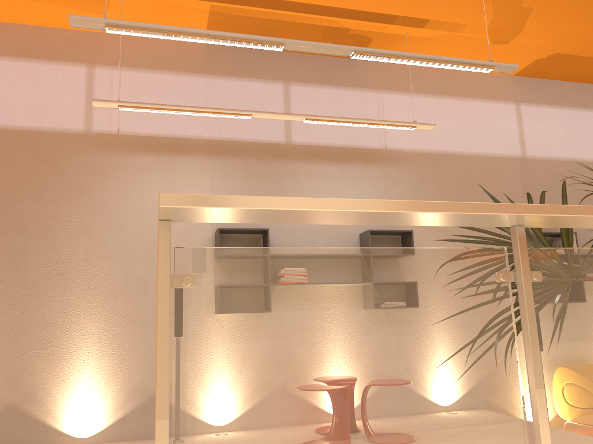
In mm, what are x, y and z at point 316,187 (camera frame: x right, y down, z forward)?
(209, -360, 5371)

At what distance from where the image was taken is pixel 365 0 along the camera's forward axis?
473 cm

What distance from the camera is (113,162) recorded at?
16.0 ft

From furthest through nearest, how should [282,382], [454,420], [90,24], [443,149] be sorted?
[443,149], [90,24], [454,420], [282,382]

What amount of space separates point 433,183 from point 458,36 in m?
1.57

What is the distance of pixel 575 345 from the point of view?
150 cm

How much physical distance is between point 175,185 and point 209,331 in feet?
12.9

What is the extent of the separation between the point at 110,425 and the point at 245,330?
3.81 m

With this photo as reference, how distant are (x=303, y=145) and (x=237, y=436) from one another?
442cm

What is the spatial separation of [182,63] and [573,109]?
483cm

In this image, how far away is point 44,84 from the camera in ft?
15.9

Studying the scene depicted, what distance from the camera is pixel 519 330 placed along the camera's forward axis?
8.25 ft

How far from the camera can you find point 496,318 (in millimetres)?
1452

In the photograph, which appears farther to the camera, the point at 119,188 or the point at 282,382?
the point at 119,188

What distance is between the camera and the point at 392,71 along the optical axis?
5.89 meters

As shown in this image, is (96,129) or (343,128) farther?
(343,128)

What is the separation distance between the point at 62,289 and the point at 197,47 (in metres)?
2.75

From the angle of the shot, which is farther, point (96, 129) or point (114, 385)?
point (96, 129)

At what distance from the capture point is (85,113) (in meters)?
4.90

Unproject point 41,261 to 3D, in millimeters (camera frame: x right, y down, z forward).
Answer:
(-2259, 351, 4548)

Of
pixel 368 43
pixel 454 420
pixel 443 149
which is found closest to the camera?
pixel 454 420

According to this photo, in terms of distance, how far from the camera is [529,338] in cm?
143

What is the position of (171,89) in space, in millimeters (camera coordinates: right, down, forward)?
(-1255, -1330, 5163)
